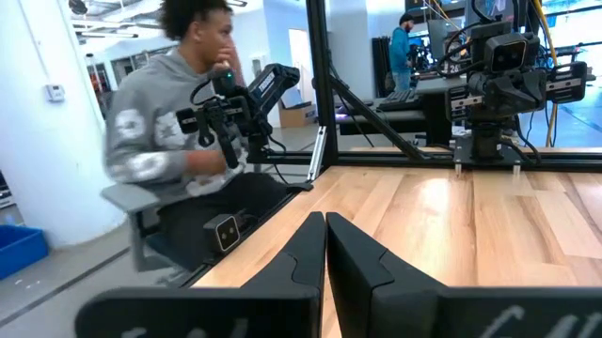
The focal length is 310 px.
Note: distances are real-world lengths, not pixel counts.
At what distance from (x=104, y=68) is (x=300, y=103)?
2.951 m

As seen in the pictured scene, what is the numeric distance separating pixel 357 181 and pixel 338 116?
0.472m

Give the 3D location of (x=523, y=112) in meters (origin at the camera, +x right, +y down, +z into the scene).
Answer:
(0.308, -0.081, 0.418)

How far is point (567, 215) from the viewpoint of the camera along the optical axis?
44.5cm

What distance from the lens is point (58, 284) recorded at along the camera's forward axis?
72.52 inches

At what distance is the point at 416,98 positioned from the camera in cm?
107.3

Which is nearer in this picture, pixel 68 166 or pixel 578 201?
pixel 578 201

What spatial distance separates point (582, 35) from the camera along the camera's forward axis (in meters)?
4.037

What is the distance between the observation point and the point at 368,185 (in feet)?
2.140

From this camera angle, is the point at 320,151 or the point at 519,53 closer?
the point at 519,53

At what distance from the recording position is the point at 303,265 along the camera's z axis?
0.067 metres

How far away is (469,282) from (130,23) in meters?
5.478

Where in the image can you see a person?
(151, 141)

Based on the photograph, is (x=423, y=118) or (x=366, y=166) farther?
(x=423, y=118)

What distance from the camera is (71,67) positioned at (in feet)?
6.791

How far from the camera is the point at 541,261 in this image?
0.362 metres

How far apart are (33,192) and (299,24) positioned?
4.338 meters

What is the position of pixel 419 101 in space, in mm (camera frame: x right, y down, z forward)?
(404, -235, 1036)
